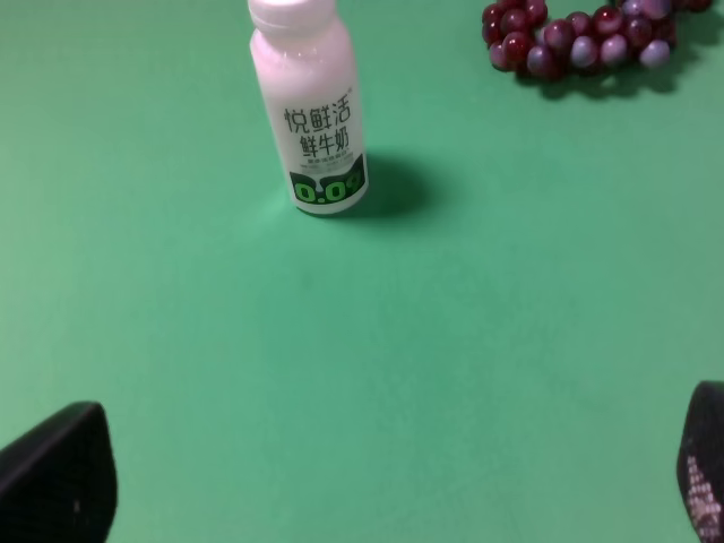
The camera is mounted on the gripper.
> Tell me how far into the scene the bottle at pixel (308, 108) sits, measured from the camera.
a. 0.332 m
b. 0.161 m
a.
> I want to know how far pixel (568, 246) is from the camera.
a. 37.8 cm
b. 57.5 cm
a.
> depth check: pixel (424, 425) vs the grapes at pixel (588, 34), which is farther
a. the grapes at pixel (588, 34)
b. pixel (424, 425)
a.
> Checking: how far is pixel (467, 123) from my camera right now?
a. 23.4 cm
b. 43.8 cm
b.
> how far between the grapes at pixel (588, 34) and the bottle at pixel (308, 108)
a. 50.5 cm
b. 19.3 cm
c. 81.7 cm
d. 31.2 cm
b.
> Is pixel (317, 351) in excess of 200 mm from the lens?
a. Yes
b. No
a.
